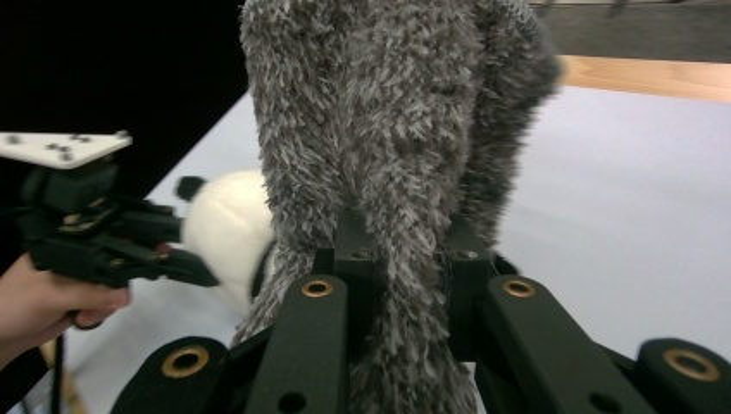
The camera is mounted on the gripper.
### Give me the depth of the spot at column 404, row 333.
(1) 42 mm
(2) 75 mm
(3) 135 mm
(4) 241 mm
2

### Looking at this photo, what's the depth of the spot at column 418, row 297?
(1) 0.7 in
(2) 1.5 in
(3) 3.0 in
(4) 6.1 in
3

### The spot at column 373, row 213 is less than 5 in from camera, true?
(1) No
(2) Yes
2

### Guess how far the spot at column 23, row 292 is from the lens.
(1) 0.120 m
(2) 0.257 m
2

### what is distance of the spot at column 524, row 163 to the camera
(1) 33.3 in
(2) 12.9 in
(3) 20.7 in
2

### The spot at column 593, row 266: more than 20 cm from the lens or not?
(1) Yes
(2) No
1

